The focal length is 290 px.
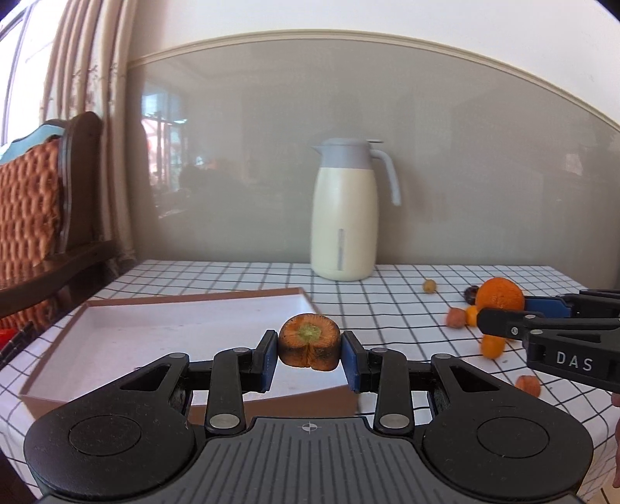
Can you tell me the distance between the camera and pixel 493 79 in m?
0.54

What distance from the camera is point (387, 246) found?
0.69m

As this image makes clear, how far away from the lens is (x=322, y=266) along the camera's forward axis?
0.57 meters

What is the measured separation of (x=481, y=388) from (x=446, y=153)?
0.69 m

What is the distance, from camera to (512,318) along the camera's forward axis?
0.15m

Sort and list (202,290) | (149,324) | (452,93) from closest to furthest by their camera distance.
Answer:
(149,324), (202,290), (452,93)

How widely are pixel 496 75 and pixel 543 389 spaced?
2.513 ft

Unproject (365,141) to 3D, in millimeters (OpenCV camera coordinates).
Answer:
(107, -241, 511)

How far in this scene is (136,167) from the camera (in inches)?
25.46

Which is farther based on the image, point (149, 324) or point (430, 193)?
point (430, 193)

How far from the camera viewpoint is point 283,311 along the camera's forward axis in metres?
0.42

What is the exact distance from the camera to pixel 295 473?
0.04 meters

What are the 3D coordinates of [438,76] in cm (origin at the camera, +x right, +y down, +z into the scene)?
(32.0, -47.7, 55.6)

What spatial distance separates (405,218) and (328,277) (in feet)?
0.85

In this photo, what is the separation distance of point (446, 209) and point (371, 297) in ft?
1.12

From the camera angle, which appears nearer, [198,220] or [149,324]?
[149,324]

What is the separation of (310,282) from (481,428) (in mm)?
522

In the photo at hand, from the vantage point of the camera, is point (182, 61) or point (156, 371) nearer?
point (156, 371)

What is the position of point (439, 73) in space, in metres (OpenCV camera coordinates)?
(0.325, -0.485, 0.553)

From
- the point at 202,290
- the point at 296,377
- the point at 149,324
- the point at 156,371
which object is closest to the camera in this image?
the point at 156,371

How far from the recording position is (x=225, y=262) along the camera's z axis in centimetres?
67.4

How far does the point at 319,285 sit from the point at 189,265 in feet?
1.04

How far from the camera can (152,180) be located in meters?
0.66
